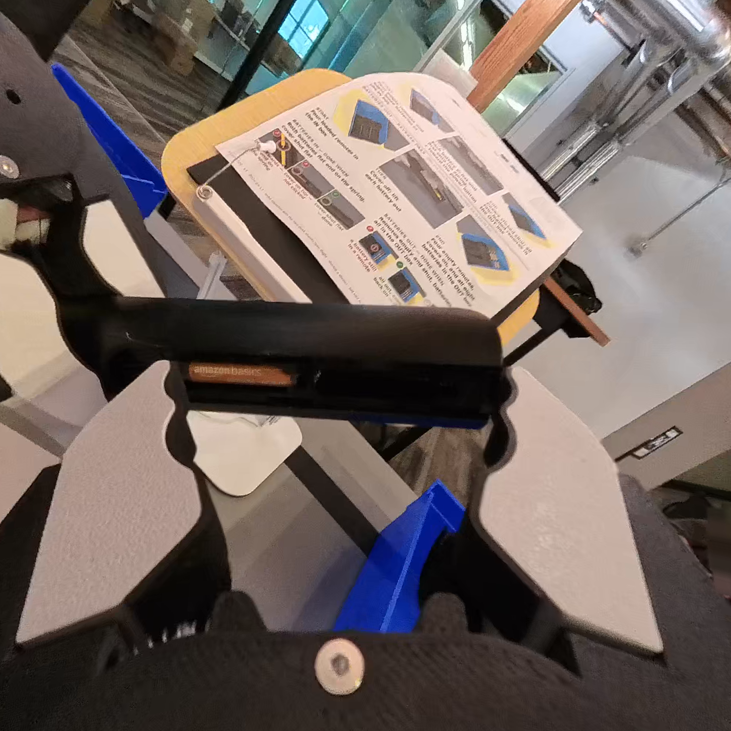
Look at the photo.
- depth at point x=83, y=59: 3.01 meters.
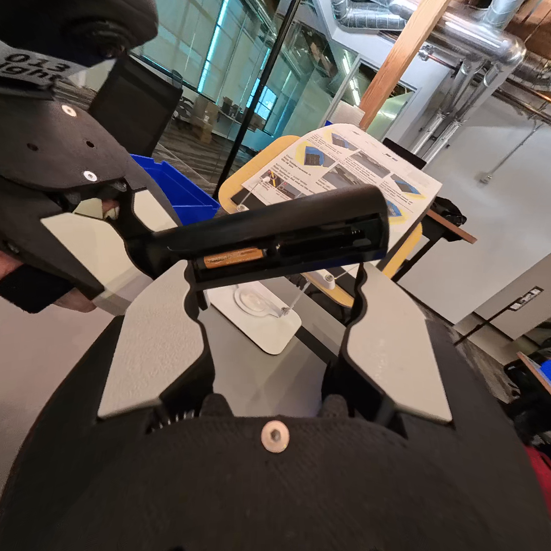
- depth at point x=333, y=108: 3.56 meters.
